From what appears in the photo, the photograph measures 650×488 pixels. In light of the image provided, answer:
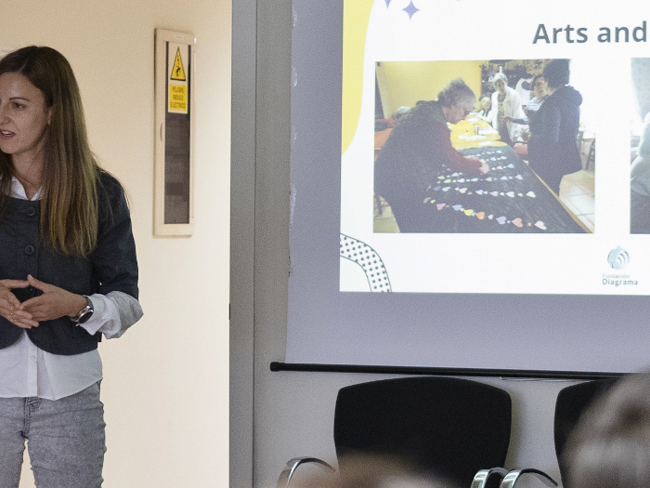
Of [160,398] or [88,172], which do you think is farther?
[160,398]

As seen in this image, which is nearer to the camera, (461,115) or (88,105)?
(461,115)

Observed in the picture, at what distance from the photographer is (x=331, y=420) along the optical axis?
482 cm

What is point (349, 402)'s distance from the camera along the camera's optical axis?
467 centimetres

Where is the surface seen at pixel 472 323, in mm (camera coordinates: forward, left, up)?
(4705, -452, -243)

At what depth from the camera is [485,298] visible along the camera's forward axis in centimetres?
470

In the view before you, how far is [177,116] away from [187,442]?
55.8 inches

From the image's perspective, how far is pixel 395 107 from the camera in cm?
476

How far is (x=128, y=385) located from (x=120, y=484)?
15.9 inches

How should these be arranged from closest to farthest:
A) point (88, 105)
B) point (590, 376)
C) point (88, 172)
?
point (88, 172)
point (590, 376)
point (88, 105)

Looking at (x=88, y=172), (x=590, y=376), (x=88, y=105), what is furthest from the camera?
(x=88, y=105)

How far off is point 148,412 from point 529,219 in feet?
7.49

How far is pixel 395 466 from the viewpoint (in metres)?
0.79

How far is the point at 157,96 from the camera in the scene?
252 inches

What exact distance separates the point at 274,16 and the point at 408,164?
2.08ft

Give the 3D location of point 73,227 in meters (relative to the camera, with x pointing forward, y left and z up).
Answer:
(3.78, 0.62, 0.04)

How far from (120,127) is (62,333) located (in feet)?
8.19

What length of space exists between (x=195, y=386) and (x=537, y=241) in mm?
2454

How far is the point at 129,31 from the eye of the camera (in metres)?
6.25

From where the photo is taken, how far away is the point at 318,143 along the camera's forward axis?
480 centimetres

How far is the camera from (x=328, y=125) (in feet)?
15.7

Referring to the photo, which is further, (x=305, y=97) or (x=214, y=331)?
(x=214, y=331)

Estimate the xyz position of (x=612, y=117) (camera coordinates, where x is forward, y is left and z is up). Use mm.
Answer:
(4631, -864, 379)
